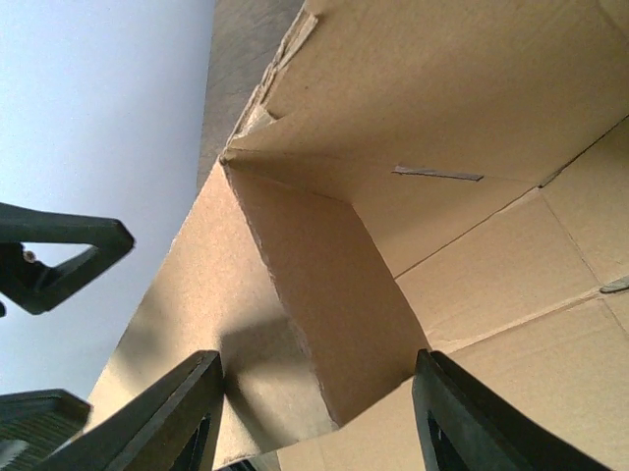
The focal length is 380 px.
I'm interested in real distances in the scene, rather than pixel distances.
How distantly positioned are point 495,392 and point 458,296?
0.184ft

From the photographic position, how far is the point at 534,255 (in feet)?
0.659

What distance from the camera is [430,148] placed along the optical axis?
116 millimetres

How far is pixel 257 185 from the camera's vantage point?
92 millimetres

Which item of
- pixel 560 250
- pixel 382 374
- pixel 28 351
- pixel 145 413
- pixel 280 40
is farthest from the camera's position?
pixel 28 351

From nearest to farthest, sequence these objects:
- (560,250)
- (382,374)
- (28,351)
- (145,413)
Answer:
(145,413), (382,374), (560,250), (28,351)

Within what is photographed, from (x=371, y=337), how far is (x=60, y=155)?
62.7 centimetres

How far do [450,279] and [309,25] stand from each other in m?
0.206

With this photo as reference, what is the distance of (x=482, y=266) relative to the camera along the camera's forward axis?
223mm

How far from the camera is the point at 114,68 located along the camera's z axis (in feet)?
1.938

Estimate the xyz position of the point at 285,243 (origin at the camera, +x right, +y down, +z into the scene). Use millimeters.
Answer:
(-6, 2, 86)

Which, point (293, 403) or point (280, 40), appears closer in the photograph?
point (293, 403)

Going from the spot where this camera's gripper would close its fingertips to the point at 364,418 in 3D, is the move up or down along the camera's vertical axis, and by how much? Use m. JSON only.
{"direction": "down", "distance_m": 0.105}

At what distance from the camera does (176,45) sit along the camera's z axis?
64.0 centimetres

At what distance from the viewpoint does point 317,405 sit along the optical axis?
0.230ft

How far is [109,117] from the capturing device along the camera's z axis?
59.4 cm

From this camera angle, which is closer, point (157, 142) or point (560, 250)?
point (560, 250)

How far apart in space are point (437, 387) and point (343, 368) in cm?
2.1

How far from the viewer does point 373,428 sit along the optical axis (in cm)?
28.1

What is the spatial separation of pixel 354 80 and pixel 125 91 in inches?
25.06

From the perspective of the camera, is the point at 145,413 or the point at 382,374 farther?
the point at 382,374

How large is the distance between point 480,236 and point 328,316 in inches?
6.81

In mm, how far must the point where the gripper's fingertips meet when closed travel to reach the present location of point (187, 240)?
48

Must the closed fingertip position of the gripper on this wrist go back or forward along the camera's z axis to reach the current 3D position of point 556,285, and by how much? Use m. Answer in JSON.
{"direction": "forward", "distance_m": 0.096}

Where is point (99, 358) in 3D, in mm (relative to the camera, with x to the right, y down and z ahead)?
(-347, 201, 620)

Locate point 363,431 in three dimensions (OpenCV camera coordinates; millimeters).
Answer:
(38, 149, 290)

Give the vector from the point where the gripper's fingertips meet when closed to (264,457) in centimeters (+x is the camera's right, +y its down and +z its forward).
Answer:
(-5.2, 19.9, 30.3)
